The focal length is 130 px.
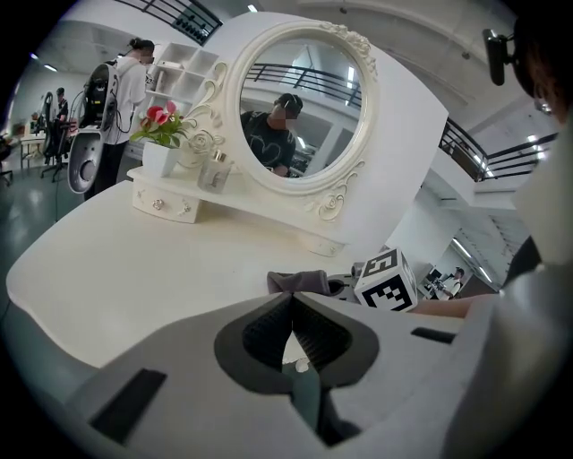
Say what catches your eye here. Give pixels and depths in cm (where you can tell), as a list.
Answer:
- cloth (301,281): 23.3 cm
- oval mirror (301,112)

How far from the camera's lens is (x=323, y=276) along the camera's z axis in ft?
0.732

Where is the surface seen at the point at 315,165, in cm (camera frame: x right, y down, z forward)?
(60.1, -140.1, 291.0)

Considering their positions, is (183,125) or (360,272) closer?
(360,272)

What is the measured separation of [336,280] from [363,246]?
0.646m

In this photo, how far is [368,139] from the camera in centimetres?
45.2

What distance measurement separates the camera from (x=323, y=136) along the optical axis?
2.629m

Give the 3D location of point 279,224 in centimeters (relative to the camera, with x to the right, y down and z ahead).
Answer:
(-3.7, -0.7, 52.5)

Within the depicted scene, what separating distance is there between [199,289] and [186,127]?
0.391 m

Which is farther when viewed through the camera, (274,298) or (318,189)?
(318,189)

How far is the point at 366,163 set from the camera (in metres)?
0.505

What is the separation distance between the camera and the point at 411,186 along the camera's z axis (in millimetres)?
659

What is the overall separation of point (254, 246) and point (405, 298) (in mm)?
340

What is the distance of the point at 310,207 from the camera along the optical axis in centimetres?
53.5

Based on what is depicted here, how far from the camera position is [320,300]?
0.090 metres

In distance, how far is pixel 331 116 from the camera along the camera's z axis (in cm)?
241.9

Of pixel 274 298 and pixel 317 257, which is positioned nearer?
pixel 274 298

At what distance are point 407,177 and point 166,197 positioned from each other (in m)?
1.066
